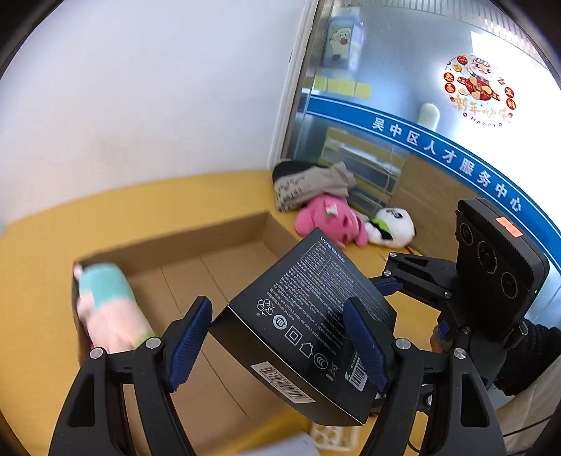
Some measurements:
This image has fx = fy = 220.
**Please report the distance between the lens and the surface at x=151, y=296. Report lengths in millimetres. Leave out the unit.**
350

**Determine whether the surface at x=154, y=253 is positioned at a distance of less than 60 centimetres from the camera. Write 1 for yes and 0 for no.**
1

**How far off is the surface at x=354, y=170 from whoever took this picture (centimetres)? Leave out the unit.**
89.9

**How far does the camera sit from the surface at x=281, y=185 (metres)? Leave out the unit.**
0.802

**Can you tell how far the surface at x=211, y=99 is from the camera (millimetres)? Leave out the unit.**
701

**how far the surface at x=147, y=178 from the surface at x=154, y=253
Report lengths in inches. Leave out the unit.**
20.7

